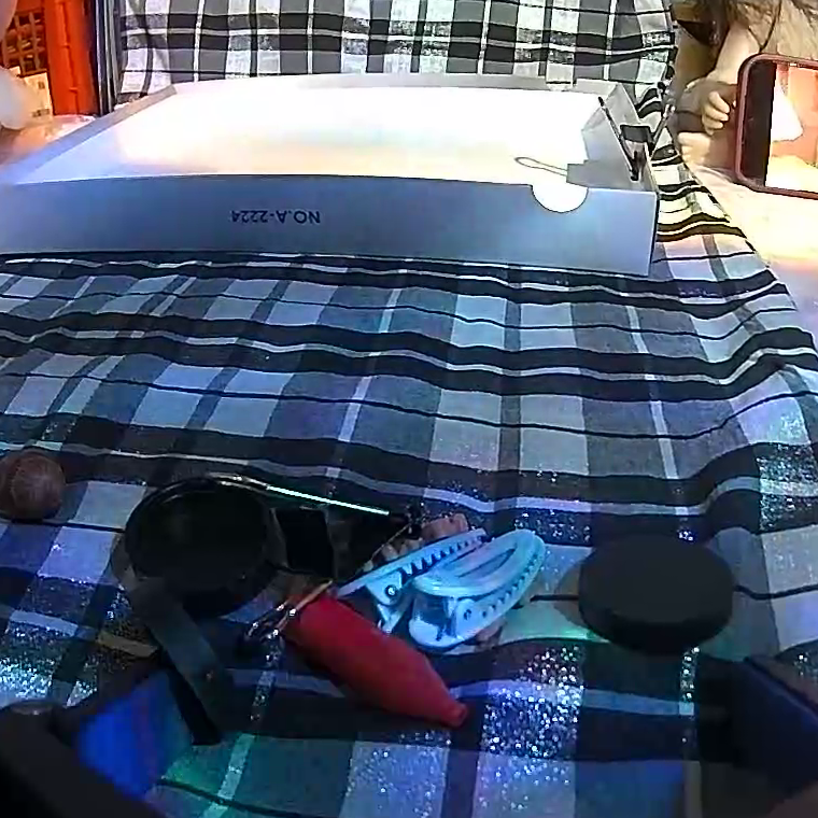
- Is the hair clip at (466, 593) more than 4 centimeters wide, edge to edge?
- No
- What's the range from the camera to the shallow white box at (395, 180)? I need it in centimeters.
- About 28.6 centimeters.
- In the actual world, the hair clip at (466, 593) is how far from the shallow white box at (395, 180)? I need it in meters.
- I'd say 0.187 meters.
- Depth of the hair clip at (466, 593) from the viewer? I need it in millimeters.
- About 156 millimeters from the camera.
